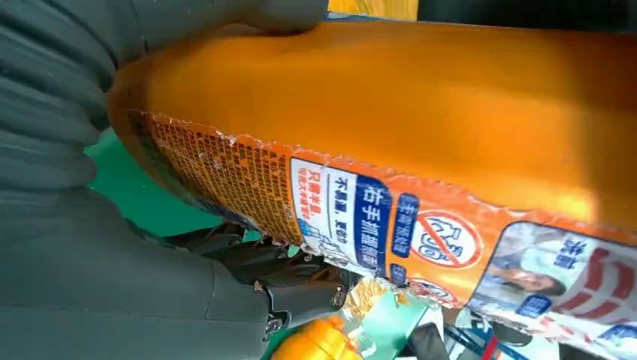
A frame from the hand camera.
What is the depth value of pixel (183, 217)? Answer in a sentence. Pixel (183, 217) is at a depth of 264 millimeters.
